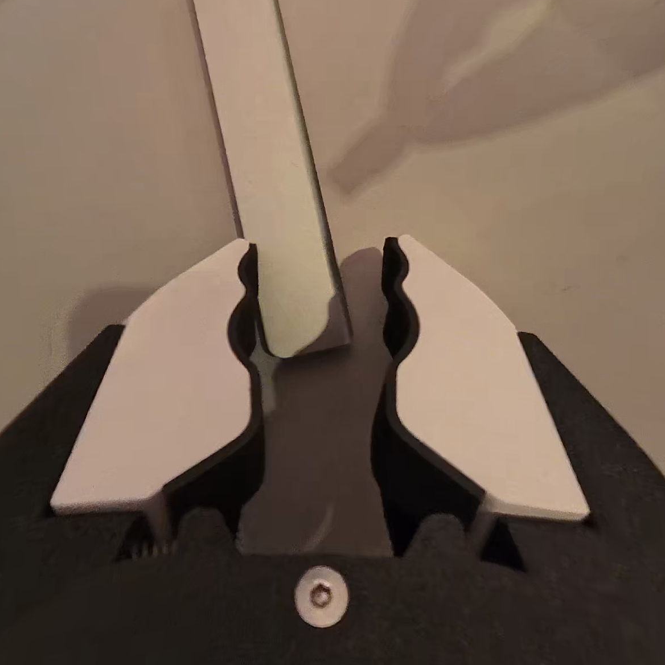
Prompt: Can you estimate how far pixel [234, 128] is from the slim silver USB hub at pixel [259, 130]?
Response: 0.3 inches

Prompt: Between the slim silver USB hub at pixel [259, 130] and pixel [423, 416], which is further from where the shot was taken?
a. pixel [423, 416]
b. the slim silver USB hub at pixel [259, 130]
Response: b. the slim silver USB hub at pixel [259, 130]

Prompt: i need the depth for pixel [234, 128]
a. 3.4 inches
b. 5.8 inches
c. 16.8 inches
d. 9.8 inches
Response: b. 5.8 inches

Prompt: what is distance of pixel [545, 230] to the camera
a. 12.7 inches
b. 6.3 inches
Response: b. 6.3 inches

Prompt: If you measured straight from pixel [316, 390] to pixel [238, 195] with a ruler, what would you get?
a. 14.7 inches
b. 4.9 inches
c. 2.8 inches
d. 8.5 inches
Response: c. 2.8 inches

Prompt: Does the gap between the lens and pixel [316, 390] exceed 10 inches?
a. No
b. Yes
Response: a. No

